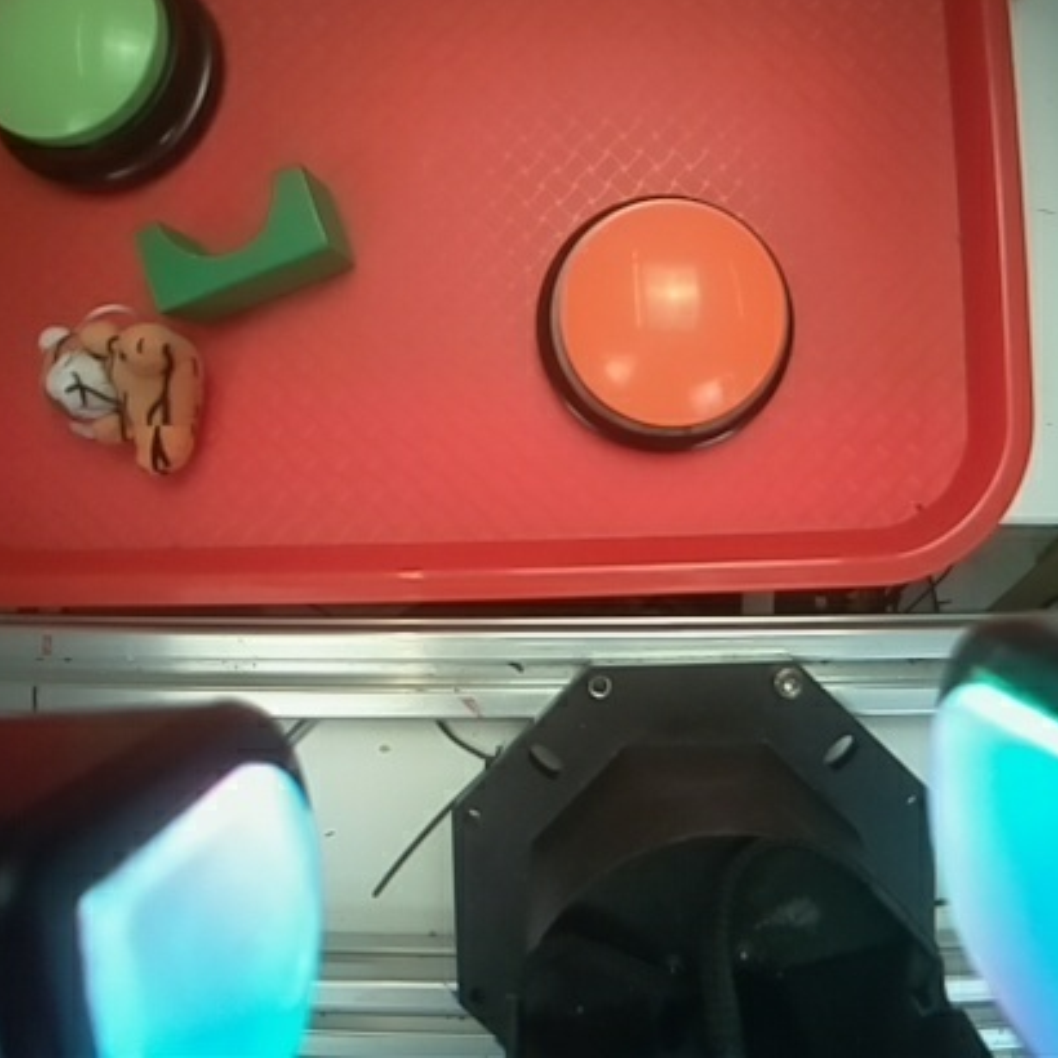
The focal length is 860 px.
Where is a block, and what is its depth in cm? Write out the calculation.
Pixel: (300, 246)
Edges: (150, 288), (334, 213)
Size in pixels = sqrt((334 - 150)^2 + (288 - 213)^2) = 199 px
True size ≈ 6.2 cm
Depth = focal length * true size / size in pixels = 860 * 6.2 / 199 = 26.8 cm
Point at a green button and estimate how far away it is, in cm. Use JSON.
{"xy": [65, 45], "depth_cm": 25.3}
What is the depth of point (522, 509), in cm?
28.7
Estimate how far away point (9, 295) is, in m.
0.285
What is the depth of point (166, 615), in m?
0.280
